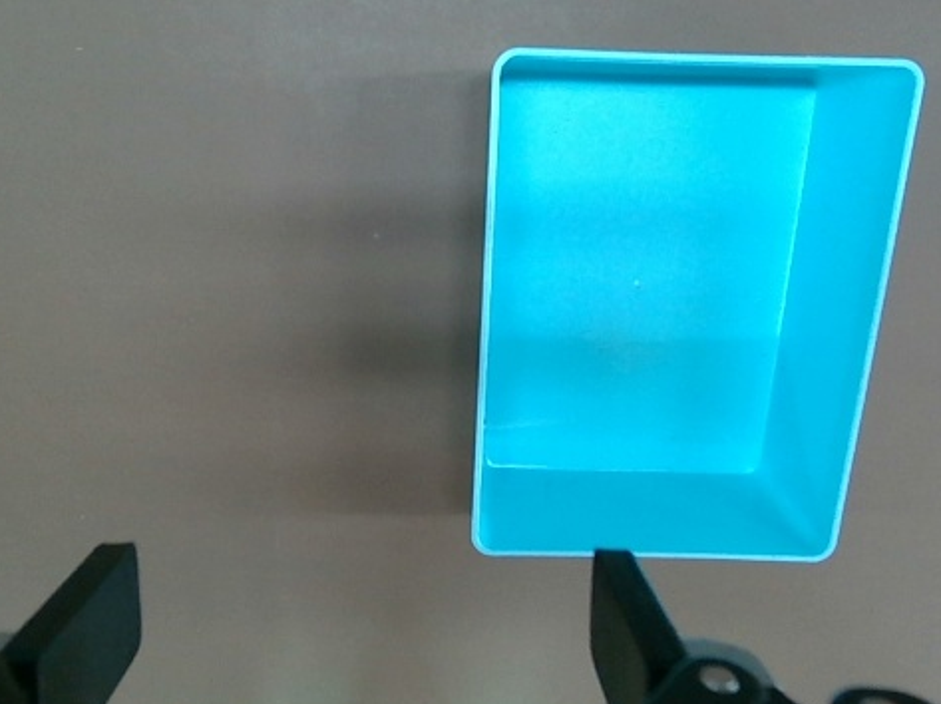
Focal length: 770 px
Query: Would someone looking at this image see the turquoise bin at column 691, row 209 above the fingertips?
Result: yes
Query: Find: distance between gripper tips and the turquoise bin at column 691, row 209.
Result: 0.447 m
